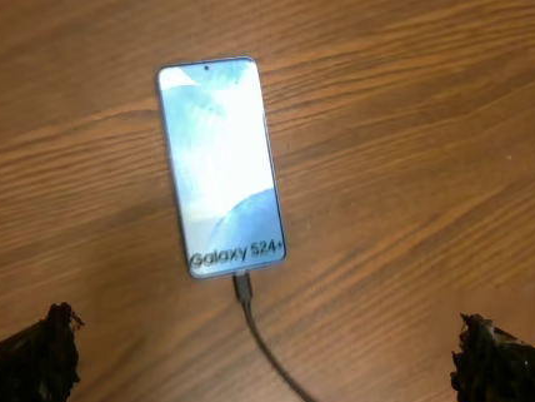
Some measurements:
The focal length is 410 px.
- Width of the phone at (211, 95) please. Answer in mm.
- 73 mm
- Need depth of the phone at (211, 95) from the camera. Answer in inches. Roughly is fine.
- 12 in
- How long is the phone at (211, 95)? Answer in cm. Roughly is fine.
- 16 cm
